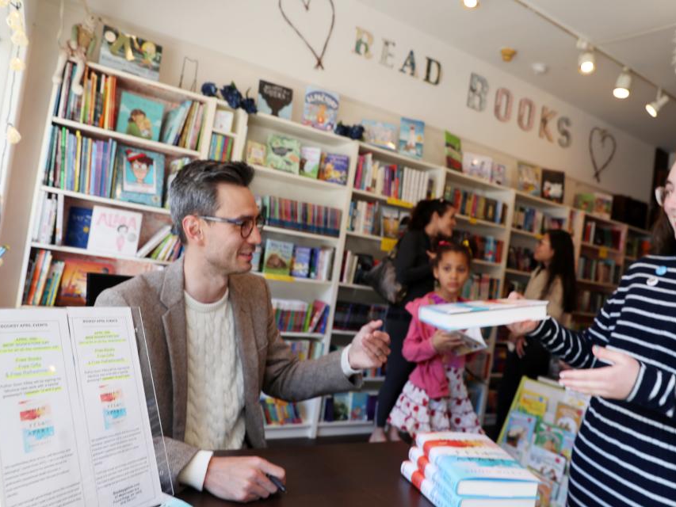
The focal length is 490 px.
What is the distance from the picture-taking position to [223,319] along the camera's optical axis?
1.55 metres

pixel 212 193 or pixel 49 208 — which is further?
pixel 49 208

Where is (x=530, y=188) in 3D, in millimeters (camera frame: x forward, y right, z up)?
(5338, 2122, 712)

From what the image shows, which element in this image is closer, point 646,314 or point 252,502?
point 252,502

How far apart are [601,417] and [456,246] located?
160 cm

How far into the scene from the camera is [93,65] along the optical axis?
292cm

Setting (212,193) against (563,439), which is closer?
(212,193)

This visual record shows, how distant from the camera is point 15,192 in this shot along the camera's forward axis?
9.92 feet

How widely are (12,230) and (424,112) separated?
3424mm

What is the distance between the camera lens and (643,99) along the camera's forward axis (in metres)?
5.34

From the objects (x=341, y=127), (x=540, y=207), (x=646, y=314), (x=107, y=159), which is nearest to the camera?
(x=646, y=314)

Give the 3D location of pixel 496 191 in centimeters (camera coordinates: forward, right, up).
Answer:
(503, 164, 64)

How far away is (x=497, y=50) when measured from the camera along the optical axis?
465 cm

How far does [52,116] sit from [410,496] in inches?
113

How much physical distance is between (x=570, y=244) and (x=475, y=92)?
186 centimetres

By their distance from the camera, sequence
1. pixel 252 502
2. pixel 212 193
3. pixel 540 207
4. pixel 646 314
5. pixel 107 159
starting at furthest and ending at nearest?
pixel 540 207 > pixel 107 159 > pixel 212 193 > pixel 646 314 > pixel 252 502

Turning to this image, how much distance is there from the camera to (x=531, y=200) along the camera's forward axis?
5.32 metres

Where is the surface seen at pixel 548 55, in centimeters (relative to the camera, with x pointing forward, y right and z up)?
(461, 200, 189)

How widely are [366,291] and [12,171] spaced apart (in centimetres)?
276

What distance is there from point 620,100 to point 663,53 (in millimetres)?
1170

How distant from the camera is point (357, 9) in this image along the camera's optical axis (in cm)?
415

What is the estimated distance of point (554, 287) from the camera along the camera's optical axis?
4040 mm

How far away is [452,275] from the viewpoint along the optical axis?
2.79 metres
